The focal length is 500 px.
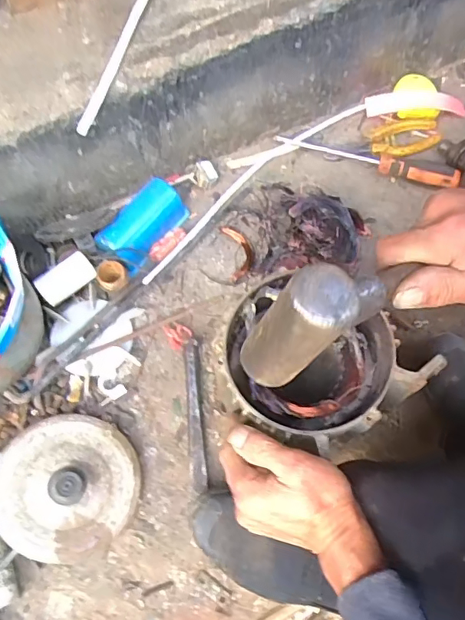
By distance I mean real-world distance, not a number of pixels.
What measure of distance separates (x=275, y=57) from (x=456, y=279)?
0.417m

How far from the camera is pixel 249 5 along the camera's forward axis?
0.591 m

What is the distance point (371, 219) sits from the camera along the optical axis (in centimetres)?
67.0

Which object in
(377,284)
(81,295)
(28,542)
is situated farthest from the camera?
(81,295)

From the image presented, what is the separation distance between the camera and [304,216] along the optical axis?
632 mm

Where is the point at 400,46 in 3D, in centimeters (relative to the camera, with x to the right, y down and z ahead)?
(23.0, -35.8, 69.8)

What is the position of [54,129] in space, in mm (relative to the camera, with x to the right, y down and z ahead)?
(-186, -188, 549)

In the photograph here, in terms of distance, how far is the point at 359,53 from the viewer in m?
0.676

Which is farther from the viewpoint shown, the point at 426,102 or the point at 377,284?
the point at 426,102

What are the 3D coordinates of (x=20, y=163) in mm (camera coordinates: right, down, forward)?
(-227, -156, 562)

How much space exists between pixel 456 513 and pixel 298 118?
1.944 feet

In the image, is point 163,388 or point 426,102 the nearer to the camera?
point 163,388

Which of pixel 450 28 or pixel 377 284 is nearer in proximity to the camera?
pixel 377 284

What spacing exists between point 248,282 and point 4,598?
425 mm

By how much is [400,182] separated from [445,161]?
74mm

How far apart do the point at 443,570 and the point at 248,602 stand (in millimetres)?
329

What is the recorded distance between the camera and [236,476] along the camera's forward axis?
39.5cm

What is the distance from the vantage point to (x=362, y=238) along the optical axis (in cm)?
64.1

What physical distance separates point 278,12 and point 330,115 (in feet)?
0.608

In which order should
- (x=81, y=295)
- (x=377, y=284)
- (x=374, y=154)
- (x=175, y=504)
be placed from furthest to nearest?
(x=374, y=154), (x=81, y=295), (x=175, y=504), (x=377, y=284)

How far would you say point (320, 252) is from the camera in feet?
2.015

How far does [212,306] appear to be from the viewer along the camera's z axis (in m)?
0.627

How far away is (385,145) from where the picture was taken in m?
0.700
